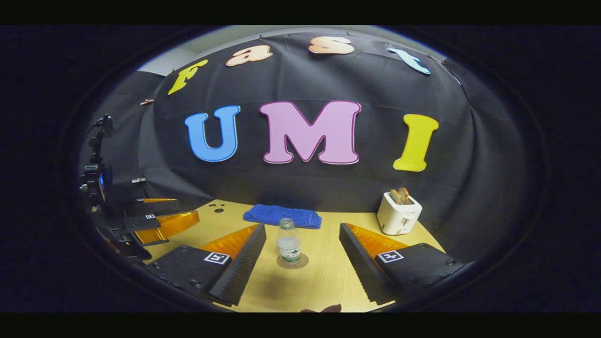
Q: distance between the spot at (190, 164) and the spot at (363, 249) (millimetres)? Number only.
=> 935
Straight-line distance, the spot at (387, 249) to the spot at (204, 186) (millimetres)? Number only.
=> 922
How much distance separates the camera from the spot at (190, 164) (millimetres)? Number only.
=> 731
Tell me the distance from the viewpoint to the spot at (408, 255). Measure in millimetres. Number only.
=> 69
